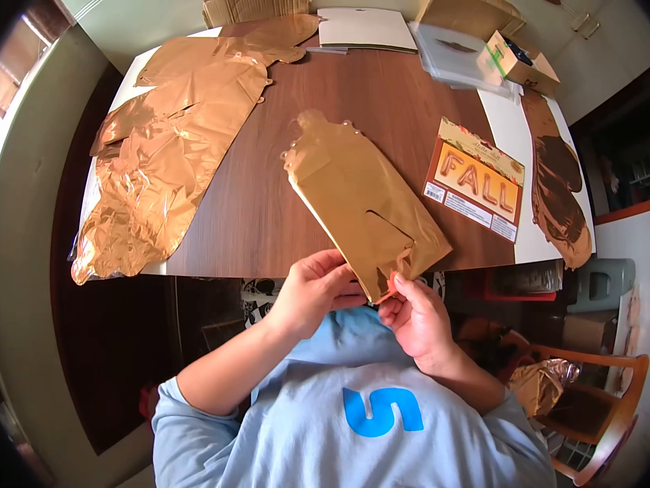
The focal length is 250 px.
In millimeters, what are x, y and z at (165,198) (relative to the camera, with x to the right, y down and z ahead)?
(-254, -69, 332)

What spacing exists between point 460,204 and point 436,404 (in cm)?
28.1

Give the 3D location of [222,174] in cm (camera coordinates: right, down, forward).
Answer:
(-15.4, -10.2, 34.2)

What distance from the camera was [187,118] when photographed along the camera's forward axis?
0.356 meters

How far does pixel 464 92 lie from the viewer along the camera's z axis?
36.5cm

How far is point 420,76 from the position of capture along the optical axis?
1.195ft

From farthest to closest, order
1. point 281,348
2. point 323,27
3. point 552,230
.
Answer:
point 323,27 > point 552,230 > point 281,348

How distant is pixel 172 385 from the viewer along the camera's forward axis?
227mm

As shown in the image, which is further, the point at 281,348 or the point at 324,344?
the point at 324,344

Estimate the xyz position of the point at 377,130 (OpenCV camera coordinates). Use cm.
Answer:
(7.9, -17.5, 35.0)

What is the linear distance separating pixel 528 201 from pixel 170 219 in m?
0.611

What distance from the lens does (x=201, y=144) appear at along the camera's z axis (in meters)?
0.348

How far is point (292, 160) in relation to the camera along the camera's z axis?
339 mm

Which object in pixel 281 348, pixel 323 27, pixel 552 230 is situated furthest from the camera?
pixel 323 27

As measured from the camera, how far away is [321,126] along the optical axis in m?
0.351

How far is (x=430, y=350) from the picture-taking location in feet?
0.845

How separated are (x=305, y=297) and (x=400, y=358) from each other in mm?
197

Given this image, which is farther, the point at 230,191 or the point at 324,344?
the point at 324,344

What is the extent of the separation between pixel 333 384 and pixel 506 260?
12.66 inches

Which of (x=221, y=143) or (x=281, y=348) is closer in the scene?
(x=281, y=348)

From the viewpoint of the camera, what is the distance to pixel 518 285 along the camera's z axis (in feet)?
1.795

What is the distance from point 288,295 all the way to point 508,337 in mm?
798

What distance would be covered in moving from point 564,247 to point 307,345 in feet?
1.766
